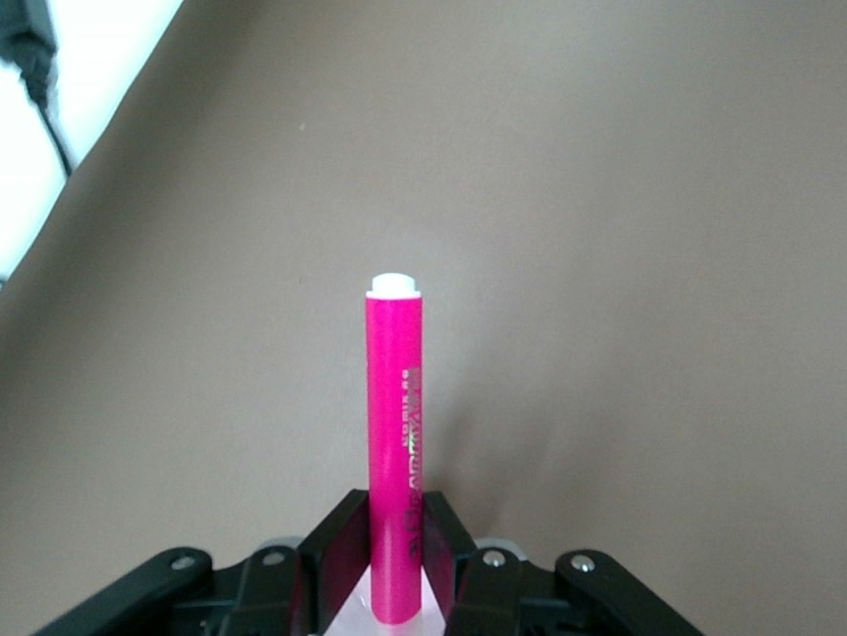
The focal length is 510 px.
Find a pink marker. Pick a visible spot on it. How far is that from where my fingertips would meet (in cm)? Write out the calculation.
Where the fingertips would meet: pixel (395, 518), depth ≈ 16.4 cm
Pink marker: pixel (392, 304), depth ≈ 14.3 cm
Forward = object depth − fingertip depth = 14.3 − 16.4 = -2.1 cm
Right of the fingertips ≈ 0.1 cm
Down from the fingertips ≈ -6.8 cm
Straight-line distance = √(forward² + right² + down²) = √((-2.1)² + 0.1² + (-6.8)²) = 7.1 cm
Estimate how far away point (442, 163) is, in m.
0.392
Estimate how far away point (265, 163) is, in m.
0.394
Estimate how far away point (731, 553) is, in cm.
34.7
